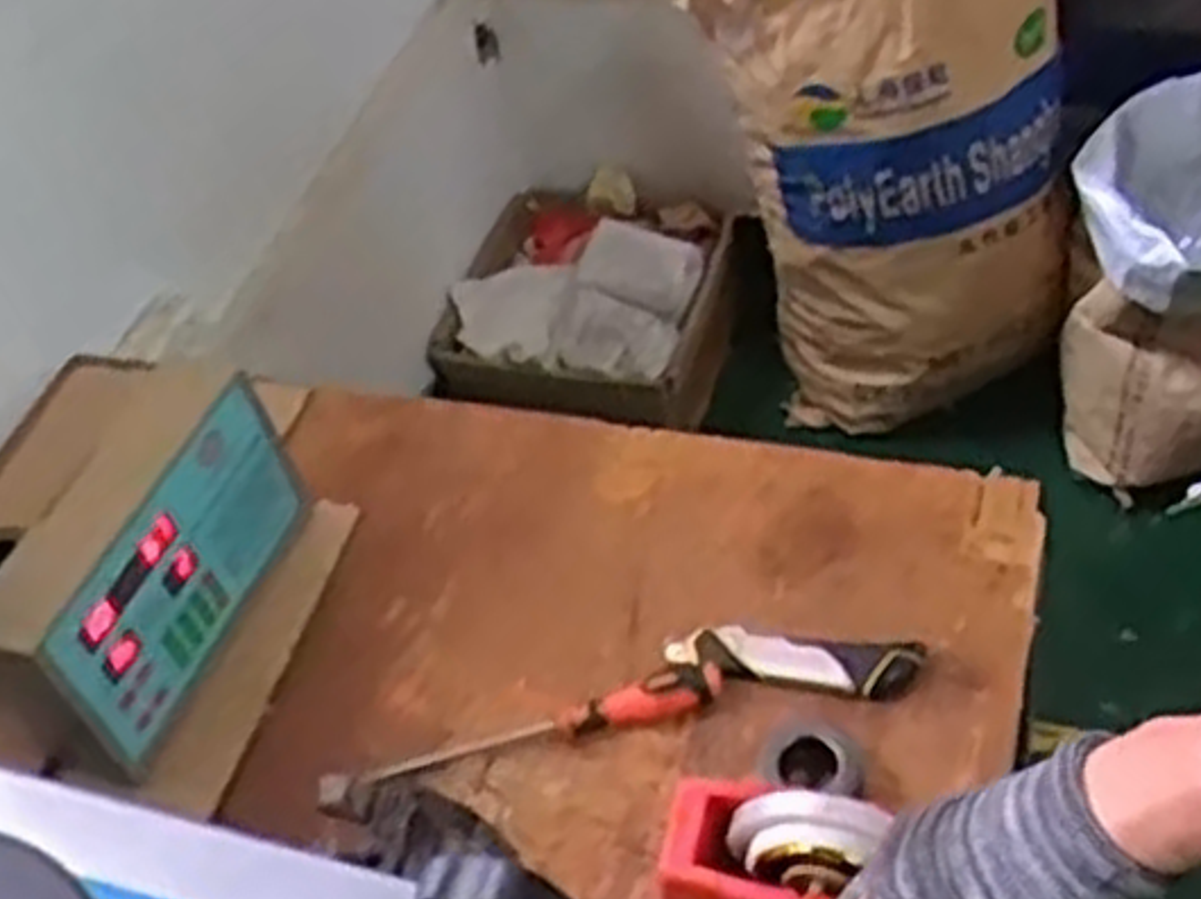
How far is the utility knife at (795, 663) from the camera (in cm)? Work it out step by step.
Edge pixels: (663, 649), (919, 673)
Actual span parallel to the image plane ≈ 16.4 cm
Apparent span = √((919 − 663)² + (673 − 649)²) = 257 px
Focal length ≈ 1540 px
Distance from the camera = focal length × actual span ÷ apparent span = 1540 × 16.4 ÷ 257 = 98.3 cm
